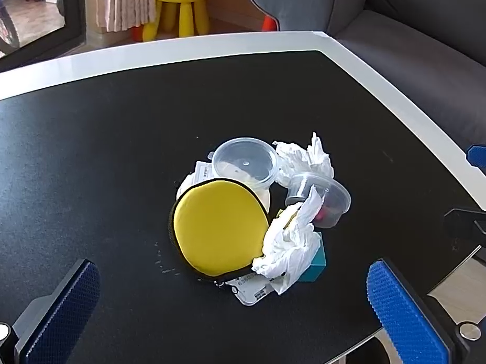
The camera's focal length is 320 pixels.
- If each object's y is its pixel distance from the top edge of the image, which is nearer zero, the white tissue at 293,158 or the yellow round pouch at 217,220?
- the white tissue
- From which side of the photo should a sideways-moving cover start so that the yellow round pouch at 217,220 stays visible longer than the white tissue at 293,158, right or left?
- right
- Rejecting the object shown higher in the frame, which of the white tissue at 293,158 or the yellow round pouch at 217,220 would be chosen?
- the yellow round pouch
